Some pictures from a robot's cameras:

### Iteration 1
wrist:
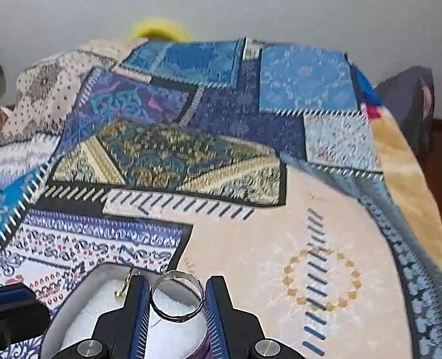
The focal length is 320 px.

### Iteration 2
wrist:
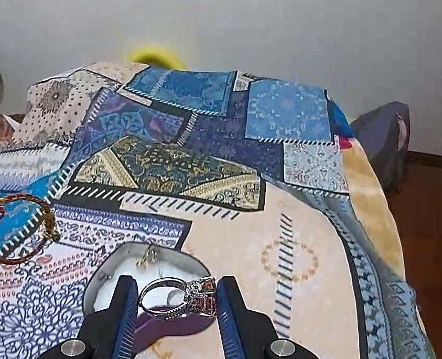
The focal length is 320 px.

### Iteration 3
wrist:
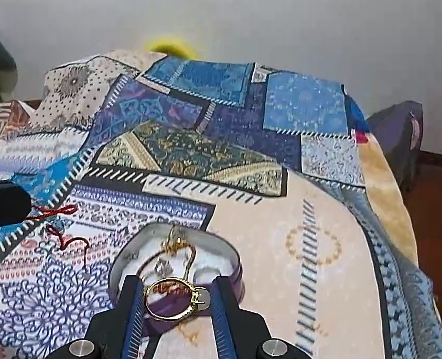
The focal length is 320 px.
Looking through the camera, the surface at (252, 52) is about 54.8 in away.
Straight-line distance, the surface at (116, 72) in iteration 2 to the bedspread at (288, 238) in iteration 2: 25.5 in.
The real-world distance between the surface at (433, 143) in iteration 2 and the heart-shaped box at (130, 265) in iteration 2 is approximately 73.0 in.
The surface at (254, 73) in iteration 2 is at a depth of 56.4 in.
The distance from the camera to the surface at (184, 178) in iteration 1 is 11.7 in.
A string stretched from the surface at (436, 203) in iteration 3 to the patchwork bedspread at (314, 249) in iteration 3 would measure 57.5 in.
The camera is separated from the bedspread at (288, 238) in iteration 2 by 12.2 in.
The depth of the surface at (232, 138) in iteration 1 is 20.2 in.
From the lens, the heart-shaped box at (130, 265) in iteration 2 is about 10.4 in away.
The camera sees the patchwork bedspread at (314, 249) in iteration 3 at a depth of 11.0 in.
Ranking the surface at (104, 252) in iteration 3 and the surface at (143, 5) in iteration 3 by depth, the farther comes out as the surface at (143, 5) in iteration 3.
